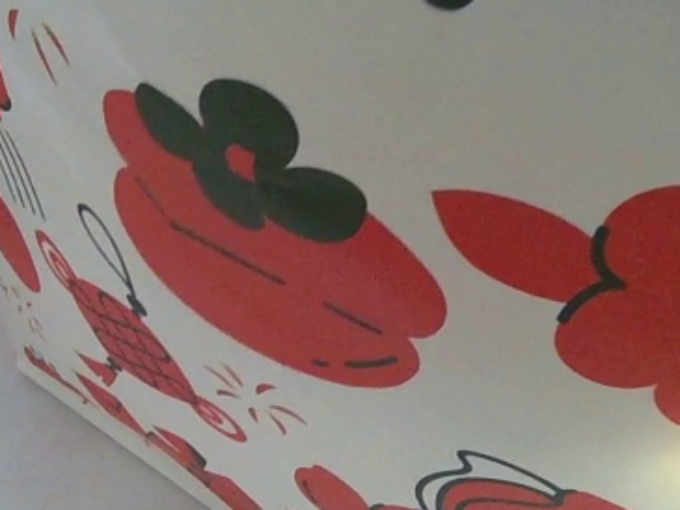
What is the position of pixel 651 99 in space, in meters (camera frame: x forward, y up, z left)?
(0.078, 0.016, -0.032)

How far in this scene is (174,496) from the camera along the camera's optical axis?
26.1 cm

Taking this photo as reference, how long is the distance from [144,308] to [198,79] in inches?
2.88

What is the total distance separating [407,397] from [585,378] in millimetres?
35

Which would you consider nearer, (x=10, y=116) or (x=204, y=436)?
(x=10, y=116)

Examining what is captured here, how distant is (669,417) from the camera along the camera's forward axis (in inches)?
4.05

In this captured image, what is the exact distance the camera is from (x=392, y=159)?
0.099 m

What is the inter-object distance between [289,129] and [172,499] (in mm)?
197

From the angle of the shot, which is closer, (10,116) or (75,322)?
(10,116)

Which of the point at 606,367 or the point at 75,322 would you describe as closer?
the point at 606,367

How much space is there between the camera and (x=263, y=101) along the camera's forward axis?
0.339 ft

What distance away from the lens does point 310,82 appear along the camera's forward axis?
0.097 metres

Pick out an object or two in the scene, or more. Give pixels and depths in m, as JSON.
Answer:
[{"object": "printed bag wall", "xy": [449, 224], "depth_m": 0.100}]

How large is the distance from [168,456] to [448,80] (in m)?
0.182

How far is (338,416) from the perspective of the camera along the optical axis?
14.7 centimetres

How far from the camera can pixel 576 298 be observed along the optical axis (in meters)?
0.097

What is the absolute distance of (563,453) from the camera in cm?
11.8

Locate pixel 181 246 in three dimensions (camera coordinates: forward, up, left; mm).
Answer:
(138, 1, 30)
